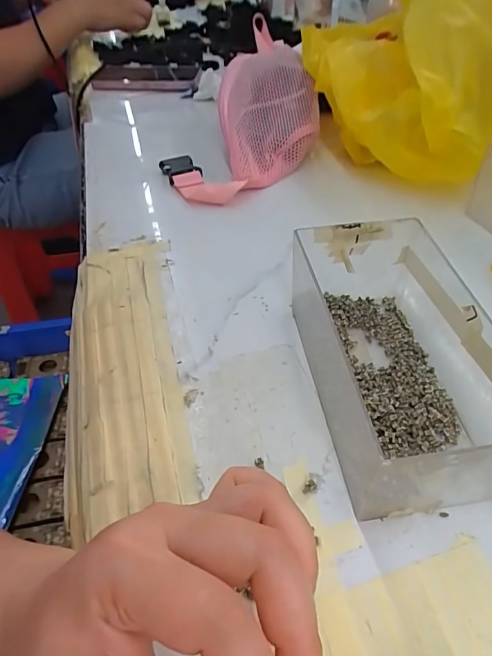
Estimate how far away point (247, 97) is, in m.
0.476
